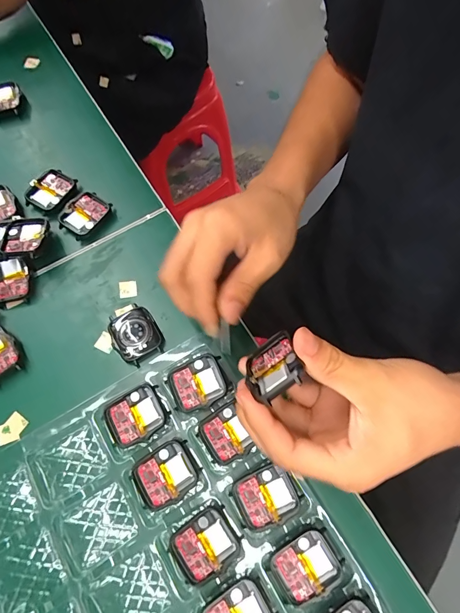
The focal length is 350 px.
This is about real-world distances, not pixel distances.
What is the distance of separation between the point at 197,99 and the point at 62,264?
704mm

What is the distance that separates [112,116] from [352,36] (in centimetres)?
51.5

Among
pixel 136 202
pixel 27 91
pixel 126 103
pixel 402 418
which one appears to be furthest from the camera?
pixel 126 103

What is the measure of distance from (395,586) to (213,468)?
16.8 centimetres

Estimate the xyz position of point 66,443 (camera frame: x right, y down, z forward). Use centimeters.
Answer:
(-12.8, 10.7, 27.5)

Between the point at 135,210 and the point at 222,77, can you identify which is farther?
the point at 222,77

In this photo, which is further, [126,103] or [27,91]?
[126,103]

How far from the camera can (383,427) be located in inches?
7.82

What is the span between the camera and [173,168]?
1.31 metres

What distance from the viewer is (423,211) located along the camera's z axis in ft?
0.95

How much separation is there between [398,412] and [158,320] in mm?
200

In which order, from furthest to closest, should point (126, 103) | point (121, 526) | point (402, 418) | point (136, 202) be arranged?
point (126, 103), point (136, 202), point (121, 526), point (402, 418)

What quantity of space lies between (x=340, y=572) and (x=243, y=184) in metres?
1.21

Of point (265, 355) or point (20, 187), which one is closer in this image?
point (265, 355)

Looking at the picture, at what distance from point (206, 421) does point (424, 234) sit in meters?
0.24

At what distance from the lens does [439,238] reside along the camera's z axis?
0.29 metres

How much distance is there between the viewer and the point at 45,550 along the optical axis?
250mm

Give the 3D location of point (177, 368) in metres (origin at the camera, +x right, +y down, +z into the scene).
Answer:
(-0.042, 0.050, 0.286)

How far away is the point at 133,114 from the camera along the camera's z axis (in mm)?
696

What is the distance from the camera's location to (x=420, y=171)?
0.28m

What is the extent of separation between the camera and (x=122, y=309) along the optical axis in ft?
1.02

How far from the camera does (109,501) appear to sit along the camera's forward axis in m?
0.26

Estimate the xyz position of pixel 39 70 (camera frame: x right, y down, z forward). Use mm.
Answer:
(-233, -289, 432)
